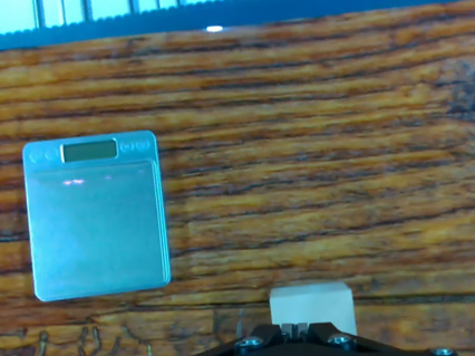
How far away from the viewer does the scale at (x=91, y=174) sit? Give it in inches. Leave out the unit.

15.9

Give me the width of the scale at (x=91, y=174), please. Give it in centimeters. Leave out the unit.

10.5

